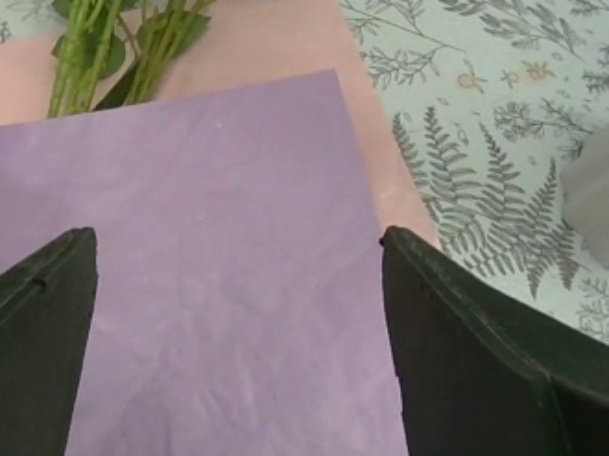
estimated depth of pixel [13, 152] (millimetres): 368
estimated depth of pixel [438, 342] (millimetres): 110
viewer distance to pixel [2, 360] (millimetres): 92
Distance (pixel [163, 274], pixel [438, 342]) (millimetres): 273
pixel [131, 305] / pixel [571, 185] distance (millimetres): 237
pixel [571, 185] camera distance (millimetres): 394
